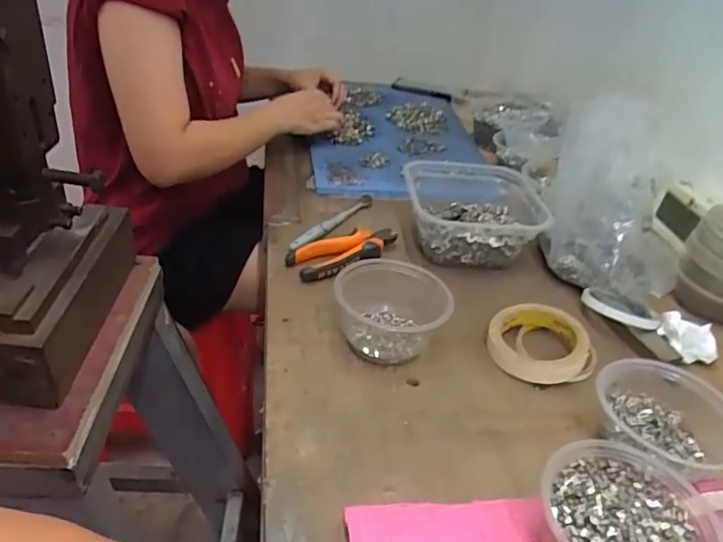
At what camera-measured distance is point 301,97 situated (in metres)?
0.911

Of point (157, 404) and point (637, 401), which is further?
point (157, 404)

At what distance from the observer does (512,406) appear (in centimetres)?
53.1

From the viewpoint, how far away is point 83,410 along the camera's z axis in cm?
51.0

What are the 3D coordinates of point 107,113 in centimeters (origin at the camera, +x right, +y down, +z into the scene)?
(-35.4, -22.0, 78.4)

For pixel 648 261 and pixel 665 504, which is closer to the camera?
pixel 665 504

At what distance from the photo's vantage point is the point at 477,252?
687 millimetres

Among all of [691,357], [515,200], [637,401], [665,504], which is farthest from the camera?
[515,200]

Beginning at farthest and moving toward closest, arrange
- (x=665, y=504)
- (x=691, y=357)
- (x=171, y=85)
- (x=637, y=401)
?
(x=171, y=85) > (x=691, y=357) > (x=637, y=401) > (x=665, y=504)

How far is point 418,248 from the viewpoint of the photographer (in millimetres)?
756

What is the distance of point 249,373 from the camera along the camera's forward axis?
1427 millimetres

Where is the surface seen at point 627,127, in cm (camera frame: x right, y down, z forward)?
(30.6, -16.5, 64.1)

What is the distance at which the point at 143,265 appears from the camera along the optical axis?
2.258 feet

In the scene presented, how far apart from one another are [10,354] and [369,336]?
0.312 metres

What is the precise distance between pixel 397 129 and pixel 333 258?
51.6 centimetres

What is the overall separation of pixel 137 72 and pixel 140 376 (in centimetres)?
41.6

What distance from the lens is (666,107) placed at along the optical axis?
1.082 metres

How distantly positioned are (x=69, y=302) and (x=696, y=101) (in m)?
1.125

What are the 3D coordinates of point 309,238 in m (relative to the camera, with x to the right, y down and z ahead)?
(-0.065, -0.040, 0.700)

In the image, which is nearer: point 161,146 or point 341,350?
point 341,350

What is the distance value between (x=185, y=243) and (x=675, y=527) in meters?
0.849

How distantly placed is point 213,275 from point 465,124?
55.5 centimetres

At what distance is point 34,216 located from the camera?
51.1 cm
